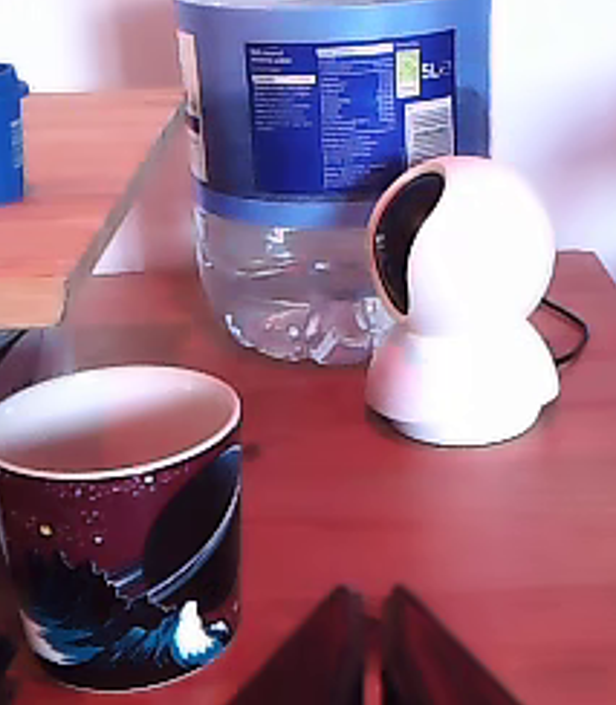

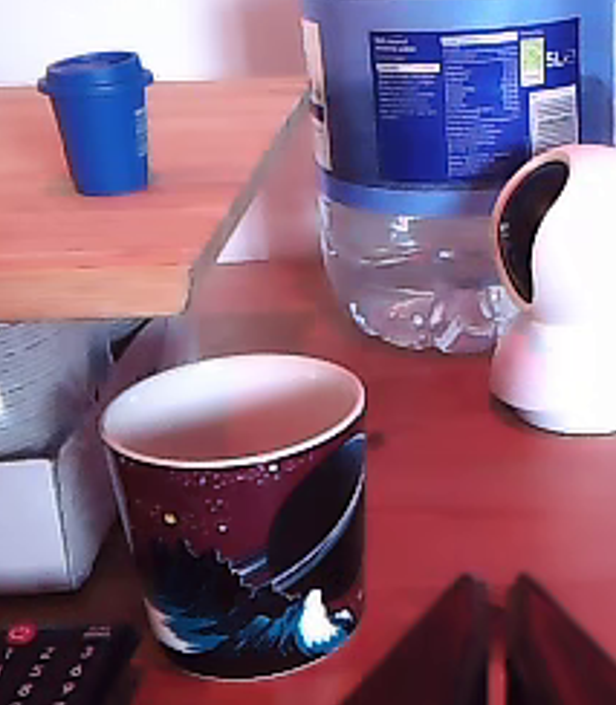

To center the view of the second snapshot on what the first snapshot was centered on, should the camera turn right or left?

right

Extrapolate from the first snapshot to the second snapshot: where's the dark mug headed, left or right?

right

